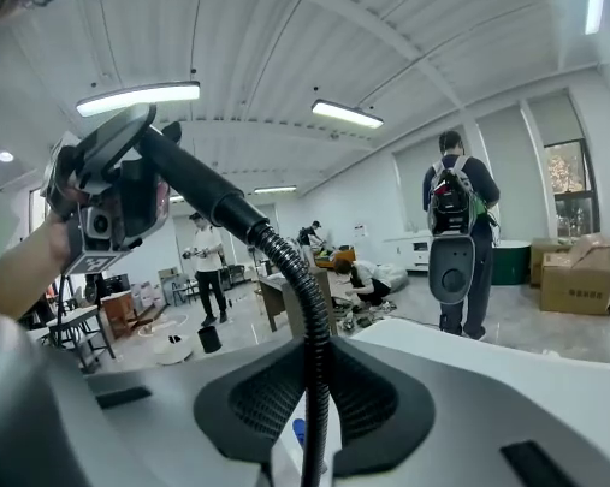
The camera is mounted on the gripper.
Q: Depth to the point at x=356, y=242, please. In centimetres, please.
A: Roughly 455.2 cm.
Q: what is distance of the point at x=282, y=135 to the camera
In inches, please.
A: Estimated at 99.6 in.
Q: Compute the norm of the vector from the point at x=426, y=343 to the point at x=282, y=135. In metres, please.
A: About 2.935 m.
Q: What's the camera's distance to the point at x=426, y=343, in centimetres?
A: Roughly 61.3 cm from the viewpoint.
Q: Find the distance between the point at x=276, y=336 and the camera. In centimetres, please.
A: Maybe 200.5 cm.
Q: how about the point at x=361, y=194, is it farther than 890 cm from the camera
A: No
